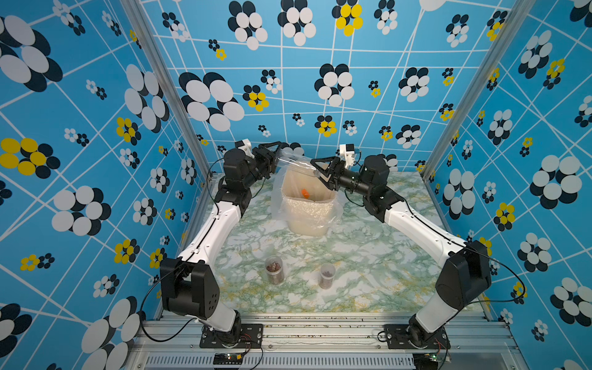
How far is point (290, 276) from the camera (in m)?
0.886
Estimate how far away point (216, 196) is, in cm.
59.2
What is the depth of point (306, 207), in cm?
77.6
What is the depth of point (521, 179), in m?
0.718
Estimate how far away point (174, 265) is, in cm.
43.3
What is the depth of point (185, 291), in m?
0.460
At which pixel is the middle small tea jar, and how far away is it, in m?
(327, 275), 0.770 m
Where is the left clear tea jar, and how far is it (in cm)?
(274, 264), 84.3 cm
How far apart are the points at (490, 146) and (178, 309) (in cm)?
109.9
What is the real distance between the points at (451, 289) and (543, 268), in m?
0.437
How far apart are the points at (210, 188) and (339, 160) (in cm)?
79.8
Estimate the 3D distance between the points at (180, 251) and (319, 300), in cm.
63.9
